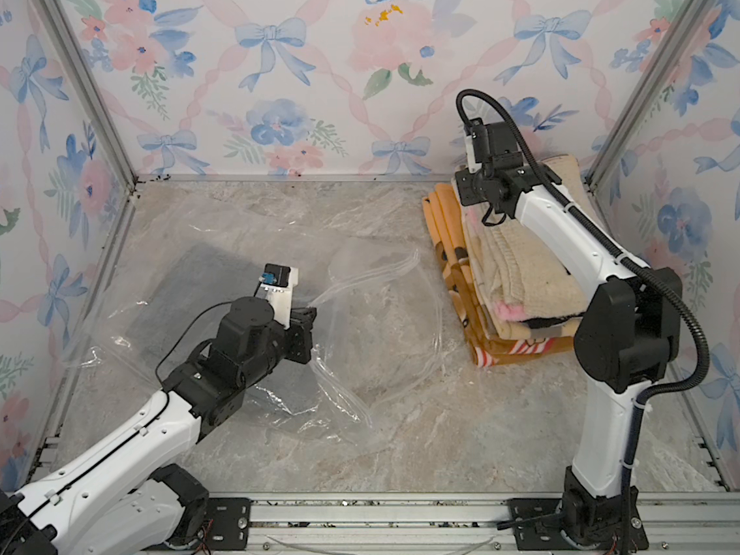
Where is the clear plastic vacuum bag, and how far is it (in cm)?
(380, 316), 99.5 cm
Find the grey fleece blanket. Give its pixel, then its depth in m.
(186, 283), 0.989 m
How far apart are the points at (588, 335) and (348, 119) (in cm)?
74.3
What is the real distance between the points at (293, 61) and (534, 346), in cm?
74.3
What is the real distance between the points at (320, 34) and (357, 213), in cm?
40.9
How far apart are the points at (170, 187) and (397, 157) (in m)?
0.578
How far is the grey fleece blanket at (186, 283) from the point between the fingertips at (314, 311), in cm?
32.2
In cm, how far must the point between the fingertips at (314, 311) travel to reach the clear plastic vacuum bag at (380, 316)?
22.5
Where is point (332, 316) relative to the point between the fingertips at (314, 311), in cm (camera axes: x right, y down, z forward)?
2.9, 1.8, 5.9
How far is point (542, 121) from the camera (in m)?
1.148
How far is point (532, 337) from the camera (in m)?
0.874
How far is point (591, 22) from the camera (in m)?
0.960
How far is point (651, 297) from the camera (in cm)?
56.3
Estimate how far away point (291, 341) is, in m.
0.715
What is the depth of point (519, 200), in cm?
67.6
